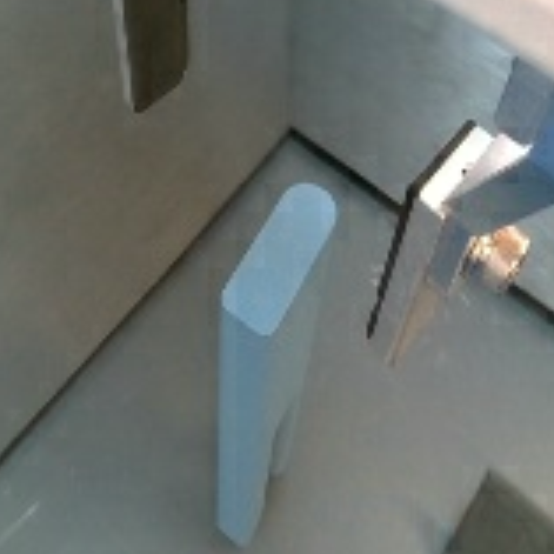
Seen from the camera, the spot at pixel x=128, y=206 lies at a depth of 13.3 in.
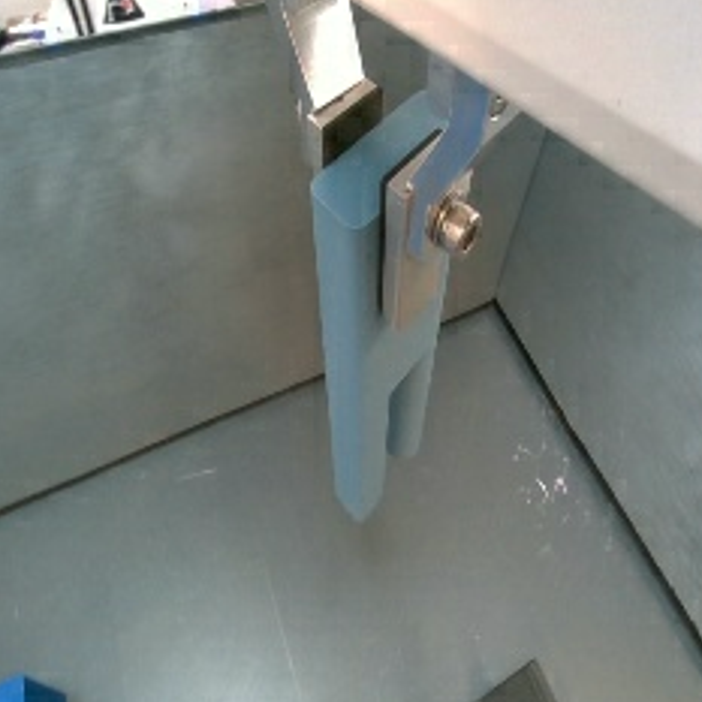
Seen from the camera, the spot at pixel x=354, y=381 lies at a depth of 6.8 in.
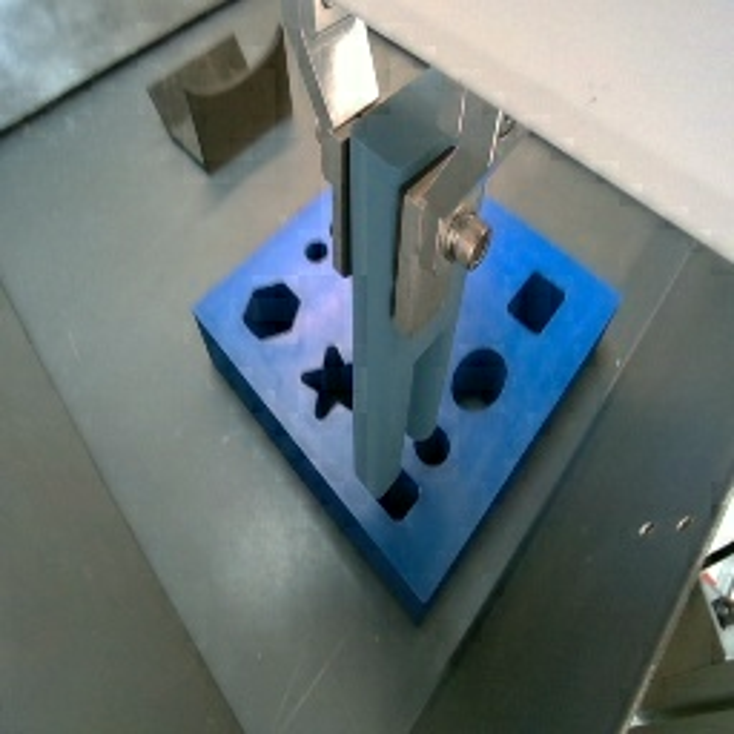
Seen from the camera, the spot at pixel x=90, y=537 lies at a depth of 11.3 in.
